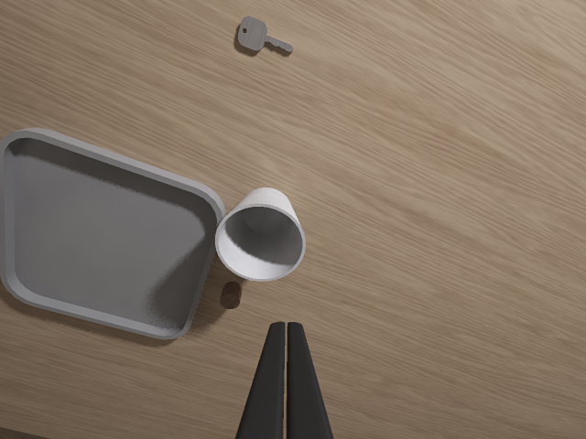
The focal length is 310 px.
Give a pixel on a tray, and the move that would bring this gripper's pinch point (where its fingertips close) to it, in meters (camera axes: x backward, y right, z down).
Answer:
[103,234], offset (-0.229, -0.228, -0.034)

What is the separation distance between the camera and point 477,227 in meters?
0.38

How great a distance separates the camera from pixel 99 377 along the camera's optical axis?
0.50 m

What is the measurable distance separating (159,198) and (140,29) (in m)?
0.17

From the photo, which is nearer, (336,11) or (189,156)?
(336,11)

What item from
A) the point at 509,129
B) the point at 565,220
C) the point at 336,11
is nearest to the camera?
the point at 336,11

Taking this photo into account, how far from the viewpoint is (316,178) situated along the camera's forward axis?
13.76 inches

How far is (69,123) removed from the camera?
12.66 inches

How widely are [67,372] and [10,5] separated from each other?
1.634 feet

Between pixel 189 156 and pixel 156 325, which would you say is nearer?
pixel 189 156

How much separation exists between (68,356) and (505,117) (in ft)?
2.19

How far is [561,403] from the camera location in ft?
1.75

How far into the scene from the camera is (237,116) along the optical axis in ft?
1.05

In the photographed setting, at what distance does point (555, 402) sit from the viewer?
531 millimetres

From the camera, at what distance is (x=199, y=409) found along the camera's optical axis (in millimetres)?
535

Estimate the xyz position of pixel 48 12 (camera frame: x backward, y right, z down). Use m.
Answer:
(-0.279, -0.221, -0.187)

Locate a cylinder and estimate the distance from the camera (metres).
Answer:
(231,295), 0.393 metres

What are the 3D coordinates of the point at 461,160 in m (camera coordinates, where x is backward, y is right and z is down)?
(-0.341, 0.186, -0.065)

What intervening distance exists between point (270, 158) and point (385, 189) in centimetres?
13.6

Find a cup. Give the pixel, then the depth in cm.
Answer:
(261, 237), 37.0 cm

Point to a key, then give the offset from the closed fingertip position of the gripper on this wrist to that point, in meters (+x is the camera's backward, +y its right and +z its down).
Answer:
(257, 35), offset (-0.136, -0.029, -0.222)
